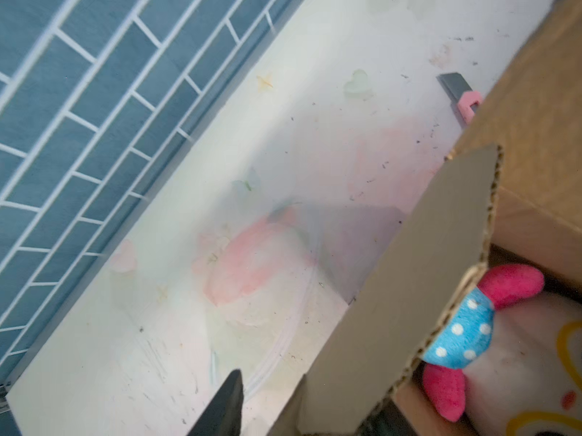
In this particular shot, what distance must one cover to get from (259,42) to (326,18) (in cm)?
11.6

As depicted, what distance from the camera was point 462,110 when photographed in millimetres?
290

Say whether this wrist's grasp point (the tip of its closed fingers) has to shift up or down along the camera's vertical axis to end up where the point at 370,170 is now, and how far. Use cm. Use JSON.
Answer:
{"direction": "up", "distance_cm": 11.2}

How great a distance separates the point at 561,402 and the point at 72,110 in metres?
0.507

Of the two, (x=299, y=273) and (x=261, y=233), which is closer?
(x=299, y=273)

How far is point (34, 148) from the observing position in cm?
29.3

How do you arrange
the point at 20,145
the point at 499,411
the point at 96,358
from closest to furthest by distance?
1. the point at 499,411
2. the point at 20,145
3. the point at 96,358

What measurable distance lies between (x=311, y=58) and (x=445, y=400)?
408mm

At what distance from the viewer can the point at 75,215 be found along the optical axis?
14.59 inches

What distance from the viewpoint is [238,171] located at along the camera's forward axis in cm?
37.0

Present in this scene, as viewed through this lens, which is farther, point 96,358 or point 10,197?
point 96,358

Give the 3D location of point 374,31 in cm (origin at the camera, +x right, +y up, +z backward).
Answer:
(11.5, 23.6, -35.1)

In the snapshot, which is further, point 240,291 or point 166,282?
point 166,282

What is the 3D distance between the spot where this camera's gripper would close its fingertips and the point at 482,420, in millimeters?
190

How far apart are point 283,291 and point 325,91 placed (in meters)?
0.265

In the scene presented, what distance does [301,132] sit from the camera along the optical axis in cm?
35.3

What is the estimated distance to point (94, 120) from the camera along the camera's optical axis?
32.1 centimetres

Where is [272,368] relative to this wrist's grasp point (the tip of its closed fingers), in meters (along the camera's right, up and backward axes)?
(-0.025, -0.120, -0.208)

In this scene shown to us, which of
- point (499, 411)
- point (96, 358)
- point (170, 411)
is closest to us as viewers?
point (499, 411)

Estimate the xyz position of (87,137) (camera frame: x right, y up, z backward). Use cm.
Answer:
(-25.6, 9.4, -32.6)

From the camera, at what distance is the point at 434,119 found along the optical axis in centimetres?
30.3

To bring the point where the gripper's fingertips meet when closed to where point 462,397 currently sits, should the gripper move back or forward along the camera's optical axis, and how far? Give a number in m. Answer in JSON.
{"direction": "forward", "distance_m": 0.087}

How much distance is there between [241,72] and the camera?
0.415 meters

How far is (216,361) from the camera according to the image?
0.321 metres

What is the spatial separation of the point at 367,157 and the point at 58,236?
45.4cm

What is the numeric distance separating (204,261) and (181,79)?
0.246 meters

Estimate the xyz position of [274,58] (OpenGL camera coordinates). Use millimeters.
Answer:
(-24, 223, -390)
